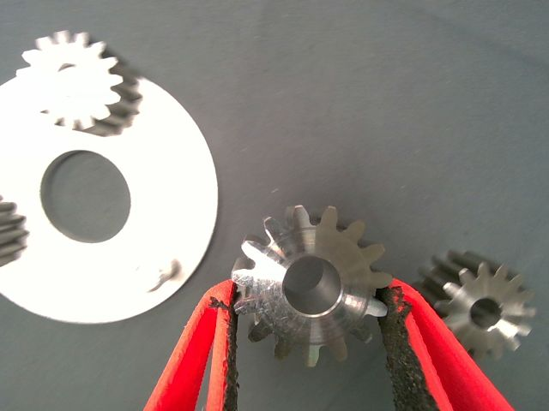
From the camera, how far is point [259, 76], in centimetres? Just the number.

17.9

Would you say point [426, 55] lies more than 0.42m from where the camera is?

no

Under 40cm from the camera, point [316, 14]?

yes

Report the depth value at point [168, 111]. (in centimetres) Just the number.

17.2

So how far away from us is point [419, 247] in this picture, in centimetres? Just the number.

18.8

